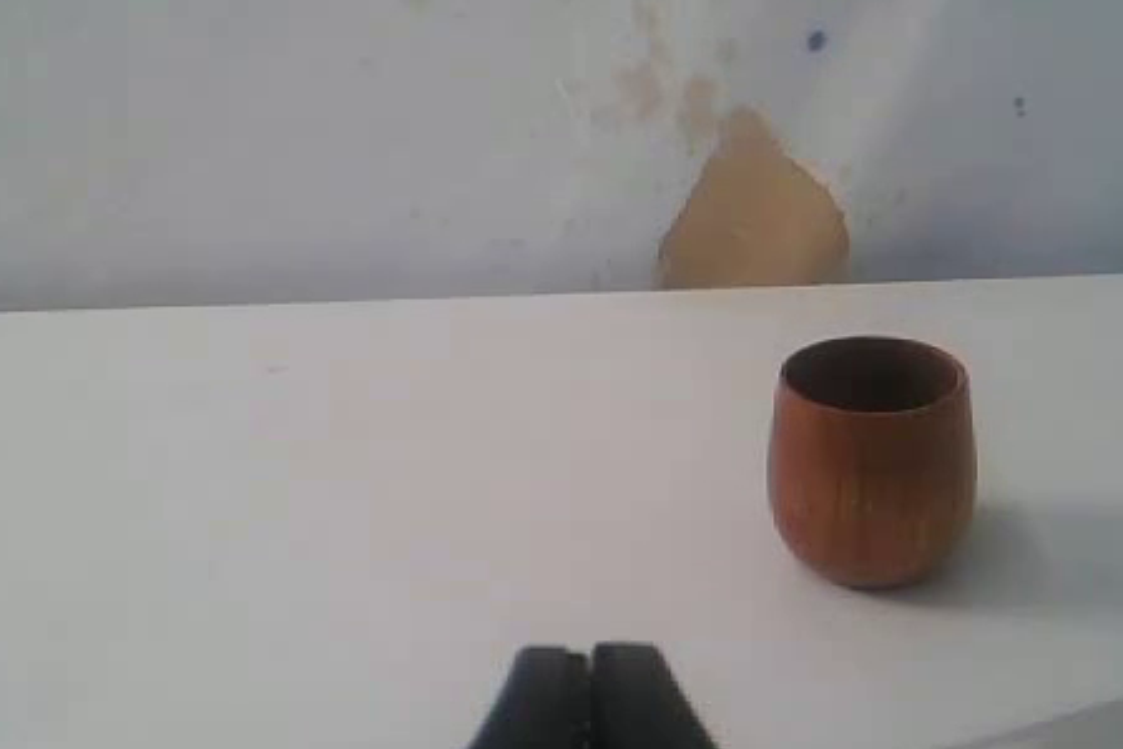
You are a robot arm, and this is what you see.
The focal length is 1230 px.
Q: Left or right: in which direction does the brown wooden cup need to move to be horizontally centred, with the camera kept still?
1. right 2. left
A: 2
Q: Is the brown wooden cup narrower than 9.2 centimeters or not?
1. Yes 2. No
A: 1
